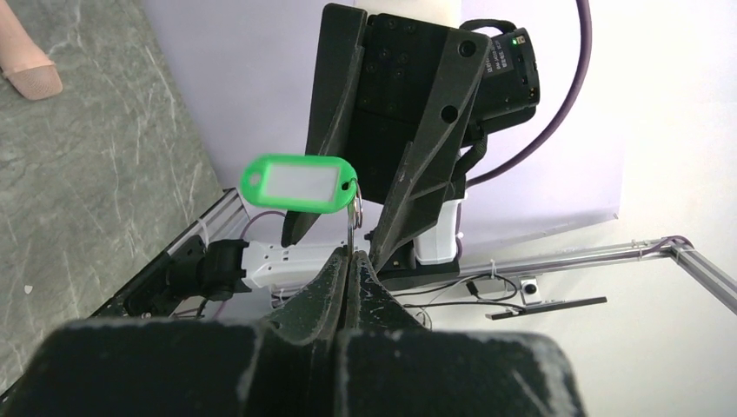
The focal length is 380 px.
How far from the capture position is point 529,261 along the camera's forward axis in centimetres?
84.1

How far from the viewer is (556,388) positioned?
31 millimetres

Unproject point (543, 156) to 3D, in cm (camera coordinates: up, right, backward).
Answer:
(11.8, 38.5, -81.7)

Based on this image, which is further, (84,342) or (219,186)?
(219,186)

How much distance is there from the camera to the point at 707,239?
93.6 cm

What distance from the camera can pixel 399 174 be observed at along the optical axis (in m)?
0.164

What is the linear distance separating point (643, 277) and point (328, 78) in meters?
1.178

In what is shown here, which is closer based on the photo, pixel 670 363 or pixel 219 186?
pixel 219 186

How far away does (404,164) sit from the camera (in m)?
0.166

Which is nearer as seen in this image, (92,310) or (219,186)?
(92,310)

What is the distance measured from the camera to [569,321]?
1.123m

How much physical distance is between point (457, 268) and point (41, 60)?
0.567m

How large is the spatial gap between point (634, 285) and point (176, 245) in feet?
3.804

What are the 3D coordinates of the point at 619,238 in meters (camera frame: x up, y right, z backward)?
(-0.069, 0.634, -0.936)

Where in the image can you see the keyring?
(354, 209)

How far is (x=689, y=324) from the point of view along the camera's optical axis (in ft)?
3.592

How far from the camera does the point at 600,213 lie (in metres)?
0.895
